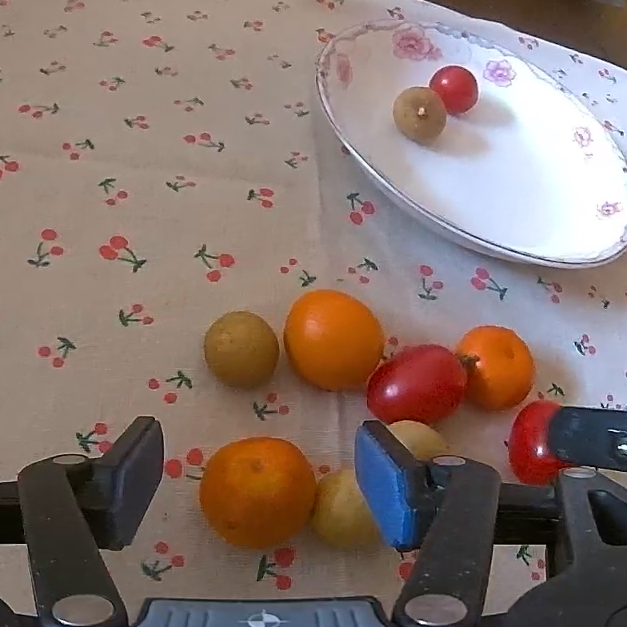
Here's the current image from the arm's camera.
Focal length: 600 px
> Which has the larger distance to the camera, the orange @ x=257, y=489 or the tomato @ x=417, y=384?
the tomato
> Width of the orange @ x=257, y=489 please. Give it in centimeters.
approx. 3.4 cm
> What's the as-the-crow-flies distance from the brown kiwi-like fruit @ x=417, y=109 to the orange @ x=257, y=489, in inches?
approx. 8.2 in
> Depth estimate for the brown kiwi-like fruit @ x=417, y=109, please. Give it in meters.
approx. 0.284 m
